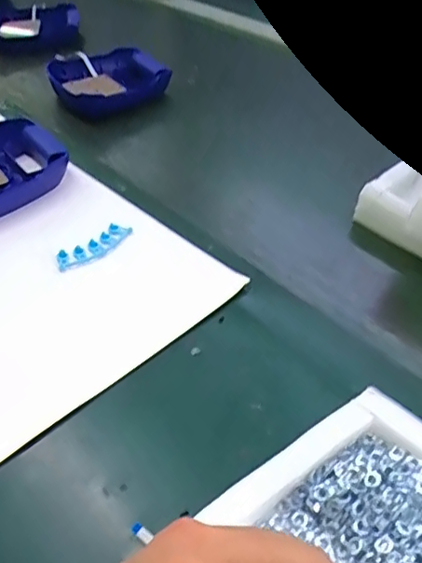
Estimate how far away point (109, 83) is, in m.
0.895
